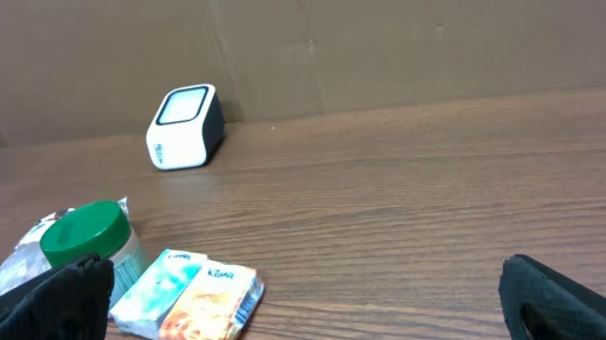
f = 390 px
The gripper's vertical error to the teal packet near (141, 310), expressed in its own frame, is 18.8 centimeters down.
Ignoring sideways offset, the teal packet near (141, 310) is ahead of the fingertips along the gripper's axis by 14.8 centimeters.
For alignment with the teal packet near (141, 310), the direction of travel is left.
